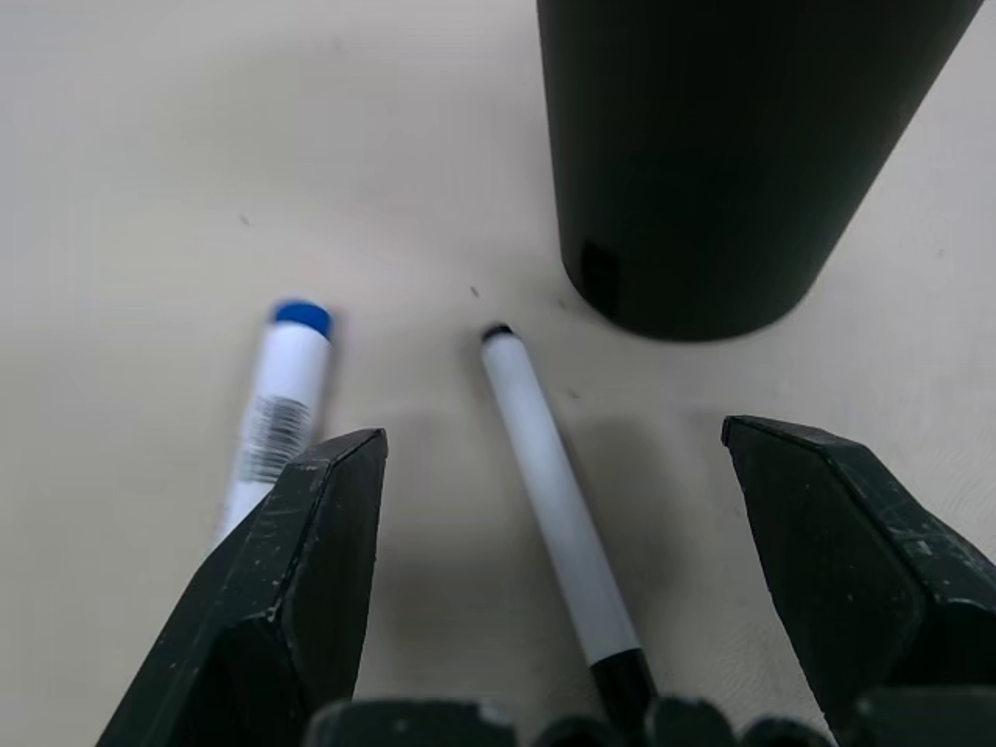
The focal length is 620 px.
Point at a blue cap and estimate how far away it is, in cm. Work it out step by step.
Position in the image: (302, 312)
Opposite edges: (275, 307), (332, 324)
Apparent span = sqrt((332 - 275)**2 + (324 - 307)**2) = 59 px
True span ~ 1.3 cm
Distance = focal length * true span / apparent span = 620 * 1.3 / 59 = 13.7 cm
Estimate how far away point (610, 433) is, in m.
0.126
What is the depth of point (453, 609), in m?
0.109
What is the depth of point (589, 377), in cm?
13.4
